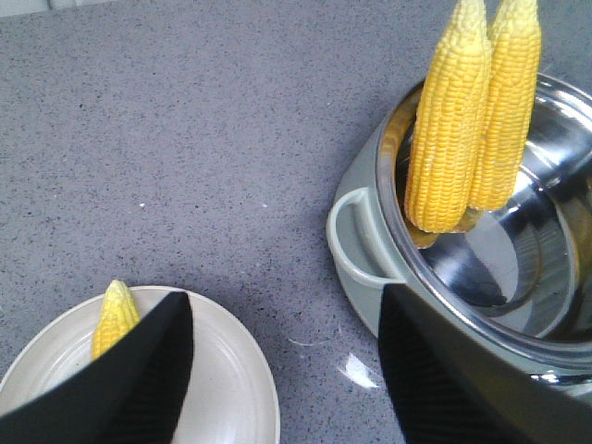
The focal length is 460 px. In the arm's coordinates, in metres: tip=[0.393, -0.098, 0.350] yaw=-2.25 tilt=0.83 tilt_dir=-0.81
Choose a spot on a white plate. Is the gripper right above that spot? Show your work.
White plate: pixel (231, 406)
Going straight down, the gripper lands at: (229, 386)
Gap right in the picture ≈ 0.002 m
Gap up in the picture ≈ -0.014 m
Picture right, in the arm's axes = (cos(yaw), sin(yaw)) = (cos(-2.25), sin(-2.25)) = (-0.628, -0.778)
Picture up, in the arm's axes = (-sin(yaw), cos(yaw)) = (0.778, -0.628)
Move = gap right · picture right + gap up · picture up = 0.002 · (-0.628, -0.778) + (-0.014) · (0.778, -0.628) = (-0.012, 0.007) m
Target = tip + move = (0.393, -0.098) + (-0.012, 0.007) = (0.381, -0.091) m
Length of the move = √((-0.012)² + 0.007²) = 0.014 m
Lined up (within 0.02 m)? 0.014 < 0.02, so yes
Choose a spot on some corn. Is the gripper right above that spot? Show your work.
Corn: pixel (450, 110)
Going straight down, the gripper lands at: (229, 386)
Gap right in the picture ≈ 0.132 m
Gap up in the picture ≈ 0.166 m
Picture right, in the arm's axes = (cos(yaw), sin(yaw)) = (cos(-2.25), sin(-2.25)) = (-0.628, -0.778)
Picture up, in the arm's axes = (-sin(yaw), cos(yaw)) = (0.778, -0.628)
Move = gap right · picture right + gap up · picture up = 0.132 · (-0.628, -0.778) + 0.166 · (0.778, -0.628) = (0.046, -0.207) m
Target = tip + move = (0.393, -0.098) + (0.046, -0.207) = (0.439, -0.305) m
Length of the move = √(0.046² + (-0.207)²) = 0.212 m
Lined up (within 0.02 m)? 0.212 ≥ 0.02, so no
